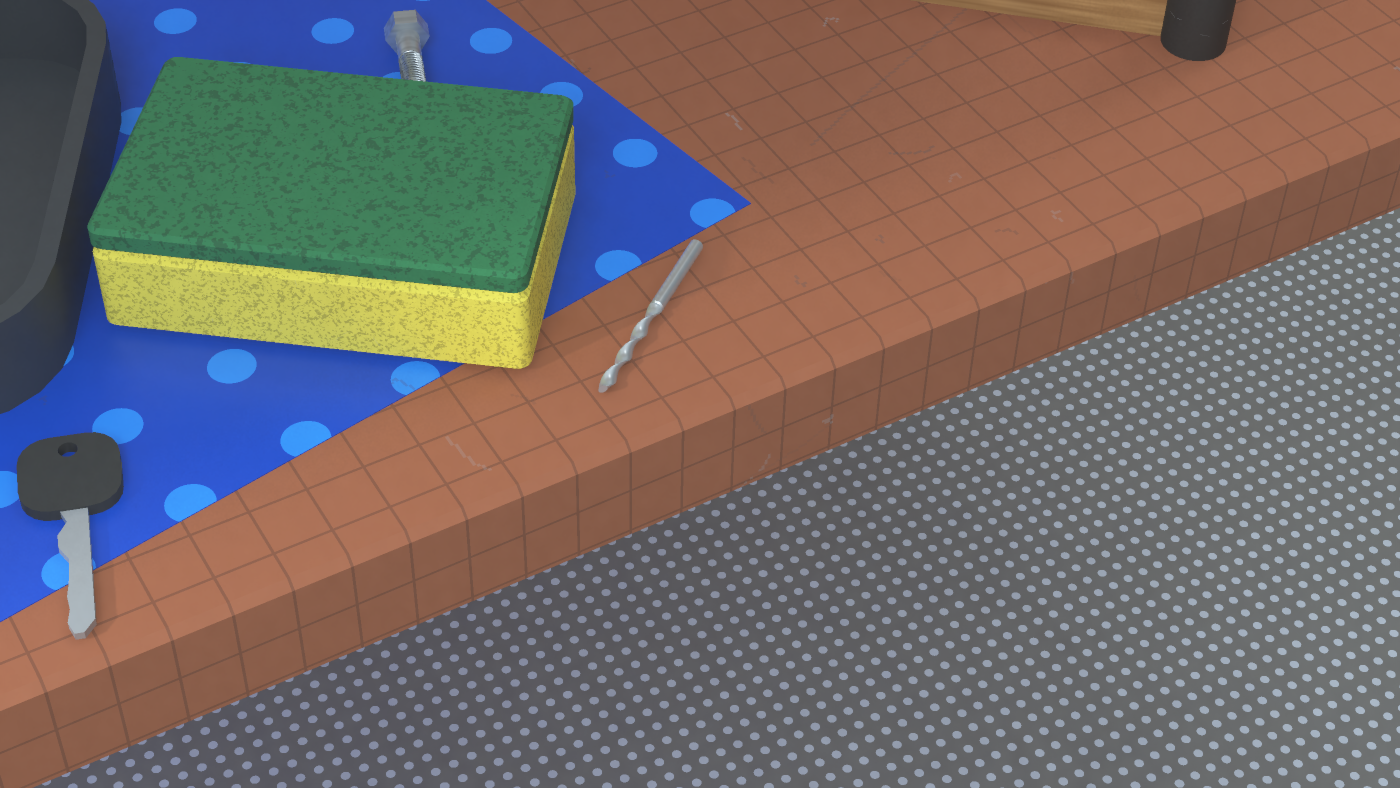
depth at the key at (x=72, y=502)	48 centimetres
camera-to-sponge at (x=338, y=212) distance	51 centimetres
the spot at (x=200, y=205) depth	51 centimetres
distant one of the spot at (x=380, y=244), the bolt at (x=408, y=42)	The bolt at (x=408, y=42)
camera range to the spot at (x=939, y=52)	60 centimetres
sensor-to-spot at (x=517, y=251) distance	50 centimetres
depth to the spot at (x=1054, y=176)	56 centimetres
